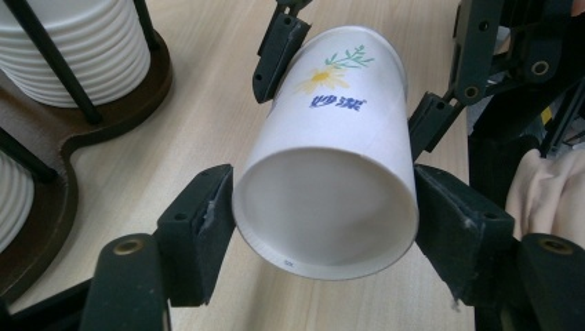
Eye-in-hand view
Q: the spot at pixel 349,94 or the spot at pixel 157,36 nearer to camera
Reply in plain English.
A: The spot at pixel 349,94 is the nearer one.
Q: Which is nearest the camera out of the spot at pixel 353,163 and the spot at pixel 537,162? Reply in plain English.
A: That's the spot at pixel 353,163.
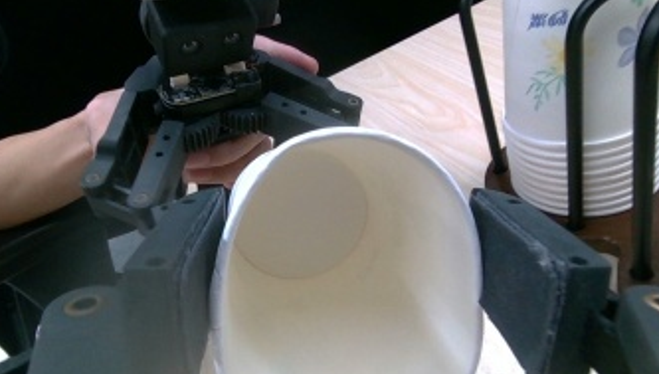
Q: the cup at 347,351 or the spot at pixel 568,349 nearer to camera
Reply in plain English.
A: The spot at pixel 568,349 is the nearer one.
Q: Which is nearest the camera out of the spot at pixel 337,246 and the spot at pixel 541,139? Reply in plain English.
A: That's the spot at pixel 337,246.
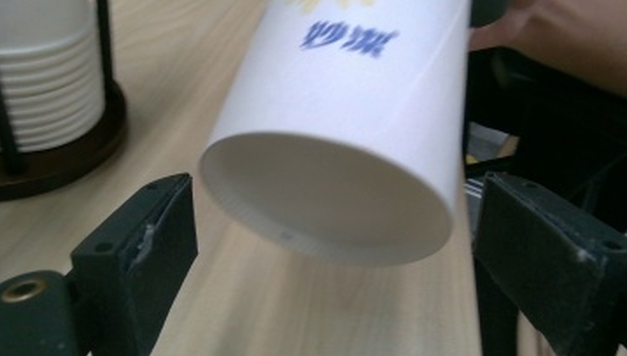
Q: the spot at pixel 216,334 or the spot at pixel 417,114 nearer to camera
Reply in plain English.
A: The spot at pixel 417,114 is the nearer one.
